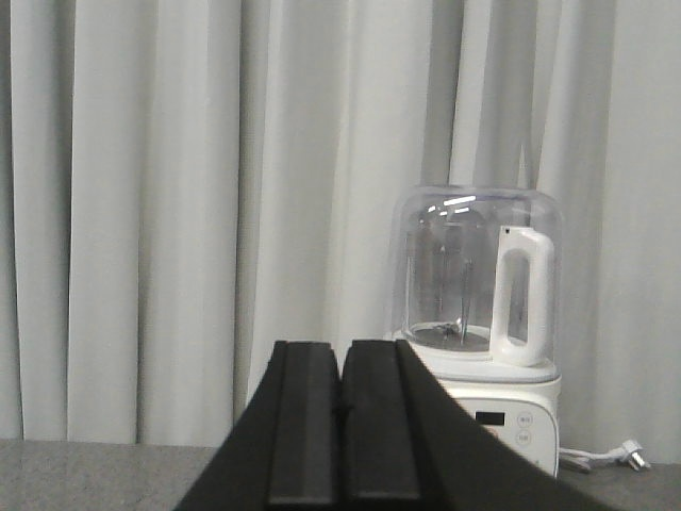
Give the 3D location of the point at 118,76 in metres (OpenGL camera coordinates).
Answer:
(-0.294, 0.215, -0.704)

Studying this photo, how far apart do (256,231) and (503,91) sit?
1.294 ft

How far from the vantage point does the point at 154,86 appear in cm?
72.6

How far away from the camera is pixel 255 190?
737 millimetres

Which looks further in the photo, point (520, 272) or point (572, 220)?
point (572, 220)

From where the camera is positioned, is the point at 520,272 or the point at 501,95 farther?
the point at 501,95

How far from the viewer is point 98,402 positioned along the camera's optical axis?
72.1 cm

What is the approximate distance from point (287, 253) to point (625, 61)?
21.02 inches

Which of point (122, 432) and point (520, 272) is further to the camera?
point (122, 432)

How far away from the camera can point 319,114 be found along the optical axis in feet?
2.42

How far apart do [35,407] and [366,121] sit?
59.5 cm

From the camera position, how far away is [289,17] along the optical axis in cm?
70.1

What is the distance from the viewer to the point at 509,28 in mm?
721

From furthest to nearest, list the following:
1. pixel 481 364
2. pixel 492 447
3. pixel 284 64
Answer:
pixel 284 64 > pixel 481 364 > pixel 492 447

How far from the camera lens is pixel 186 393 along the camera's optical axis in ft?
2.41

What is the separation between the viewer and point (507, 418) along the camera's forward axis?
21.28 inches

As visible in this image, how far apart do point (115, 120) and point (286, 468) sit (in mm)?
721

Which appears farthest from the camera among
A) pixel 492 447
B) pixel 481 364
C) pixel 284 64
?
pixel 284 64

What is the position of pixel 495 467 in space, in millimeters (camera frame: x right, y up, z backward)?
(20, -30, -69)

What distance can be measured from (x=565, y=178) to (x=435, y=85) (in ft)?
0.73

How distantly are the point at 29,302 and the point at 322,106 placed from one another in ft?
1.55

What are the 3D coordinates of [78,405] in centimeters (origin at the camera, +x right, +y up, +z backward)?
(-35.4, -22.7, -71.9)

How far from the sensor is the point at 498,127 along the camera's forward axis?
74.6cm
